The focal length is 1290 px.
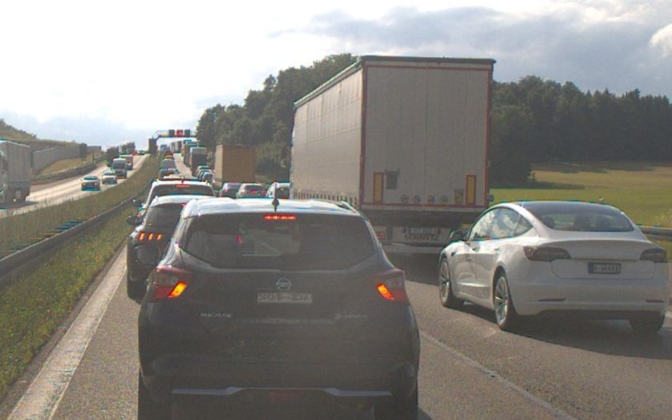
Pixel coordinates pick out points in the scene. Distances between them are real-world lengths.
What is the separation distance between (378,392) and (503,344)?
6.47m

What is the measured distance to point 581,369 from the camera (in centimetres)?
1173

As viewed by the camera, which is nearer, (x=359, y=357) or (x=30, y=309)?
(x=359, y=357)

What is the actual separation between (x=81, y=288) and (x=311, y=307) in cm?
1173

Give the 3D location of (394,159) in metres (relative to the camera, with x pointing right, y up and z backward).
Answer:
(1.11, 0.92, -25.35)

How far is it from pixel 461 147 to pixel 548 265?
11294 mm

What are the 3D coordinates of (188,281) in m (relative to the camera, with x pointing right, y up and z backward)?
(-0.85, -0.40, -7.50)

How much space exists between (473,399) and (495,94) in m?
15.7

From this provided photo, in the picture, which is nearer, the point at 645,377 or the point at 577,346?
the point at 645,377

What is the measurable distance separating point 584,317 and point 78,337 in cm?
549

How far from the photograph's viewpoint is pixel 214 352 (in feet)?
24.5

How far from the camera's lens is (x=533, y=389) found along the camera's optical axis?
10.5m

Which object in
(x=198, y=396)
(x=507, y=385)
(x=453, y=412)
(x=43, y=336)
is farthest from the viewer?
(x=43, y=336)

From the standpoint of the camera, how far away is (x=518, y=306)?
14.8m

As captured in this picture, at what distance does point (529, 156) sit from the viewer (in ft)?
84.5

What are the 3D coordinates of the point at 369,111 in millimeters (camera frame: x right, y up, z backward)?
(633, 1809, -25084)

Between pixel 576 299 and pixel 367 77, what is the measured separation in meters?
11.7

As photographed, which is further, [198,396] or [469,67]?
[469,67]

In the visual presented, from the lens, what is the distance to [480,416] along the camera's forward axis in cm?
903

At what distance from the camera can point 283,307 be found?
746 centimetres

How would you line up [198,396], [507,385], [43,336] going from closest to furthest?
[198,396], [507,385], [43,336]

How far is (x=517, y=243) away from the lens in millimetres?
15020

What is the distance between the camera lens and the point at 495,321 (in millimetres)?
15961
